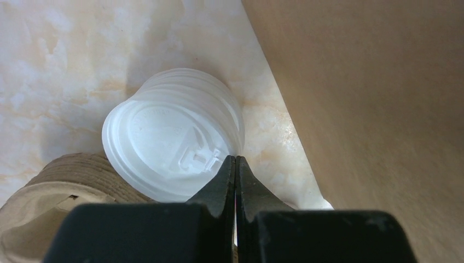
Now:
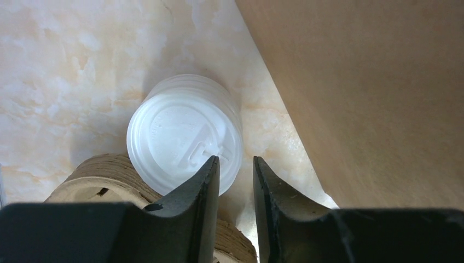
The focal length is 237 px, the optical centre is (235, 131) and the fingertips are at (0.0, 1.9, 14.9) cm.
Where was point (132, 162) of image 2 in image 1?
[111, 163]
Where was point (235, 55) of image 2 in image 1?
[231, 43]
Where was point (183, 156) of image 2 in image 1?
[172, 159]
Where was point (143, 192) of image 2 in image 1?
[119, 199]
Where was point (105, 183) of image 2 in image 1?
[73, 189]
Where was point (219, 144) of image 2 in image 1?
[211, 147]
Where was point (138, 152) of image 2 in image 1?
[119, 152]
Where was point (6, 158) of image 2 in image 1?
out of view
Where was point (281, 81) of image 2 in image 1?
[282, 78]
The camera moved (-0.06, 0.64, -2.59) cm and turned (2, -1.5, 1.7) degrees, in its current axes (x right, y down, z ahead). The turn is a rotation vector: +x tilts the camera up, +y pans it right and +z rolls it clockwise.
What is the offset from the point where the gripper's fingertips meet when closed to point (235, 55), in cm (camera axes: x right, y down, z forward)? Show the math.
Match in image 1: (231, 43)
Lens distortion: small
Without the rotation = (231, 43) rotated by (-2, 1.5, -1.7) degrees = (235, 52)
Shift in y = 52 - 55 = -3 px, too small to triangulate
Depth by eye: about 21.3 cm
Right of the camera = (x - centre x) * depth / focal length = (235 - 235) * 21.3 / 237 = 0.0 cm
Down from the camera = (y - centre y) * depth / focal length = (55 - 131) * 21.3 / 237 = -6.8 cm
Offset = (right, down, depth) - fingertips = (0.0, -6.8, 21.3) - (0.0, 1.9, 14.9) = (0.0, -8.7, 6.4) cm
Is that point where the fingertips would close? no
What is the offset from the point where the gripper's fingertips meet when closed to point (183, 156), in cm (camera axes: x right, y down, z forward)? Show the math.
Match in image 1: (172, 159)
Lens distortion: small
Without the rotation = (172, 159) rotated by (-2, 1.5, -1.7) degrees = (179, 169)
Shift in y = 169 - 156 = 13 px
Pixels from centre = 169 - 131 = 38 px
Depth = (focal length * move down - pixels from centre * move ahead) / shift = (237 * 0.64 - 38 * (-2.59)) / 13 = (151.68 - (-98.42)) / 13 = 250.1 / 13 = 19.2 cm
Right of the camera = (x - centre x) * depth / focal length = (183 - 235) * 19.2 / 237 = -4.2 cm
Down from the camera = (y - centre y) * depth / focal length = (156 - 131) * 19.2 / 237 = 2.0 cm
Offset = (right, down, depth) - fingertips = (-4.2, 2.0, 19.2) - (0.0, 1.9, 14.9) = (-4.2, 0.1, 4.3) cm
Is that point where the fingertips would close? no
